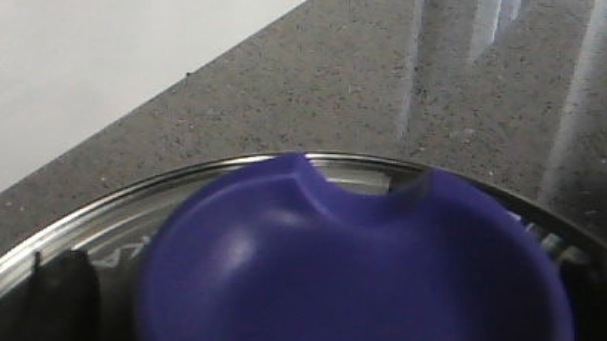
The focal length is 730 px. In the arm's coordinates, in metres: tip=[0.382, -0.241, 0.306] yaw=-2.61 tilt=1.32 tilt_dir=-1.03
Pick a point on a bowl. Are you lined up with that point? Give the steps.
Bowl: at (337, 335)
Spot straight below the gripper: (327, 307)
Offset right in the image: about 0.002 m
Offset up in the image: about -0.013 m
Image right, in the arm's axes = (cos(yaw), sin(yaw)) = (cos(-2.61), sin(-2.61)) = (-0.862, -0.507)
Image up, in the arm's axes = (-sin(yaw), cos(yaw)) = (0.507, -0.862)
Move = offset right * image right + offset up * image up = 0.002 * (-0.862, -0.507) + (-0.013) * (0.507, -0.862) = (-0.008, 0.010) m
New position = tip + move = (0.382, -0.241) + (-0.008, 0.010) = (0.374, -0.231) m
Distance to move = sqrt((-0.008)^2 + 0.010^2) = 0.013 m
Lined up (within 0.02 m)? 0.013 < 0.02, so yes
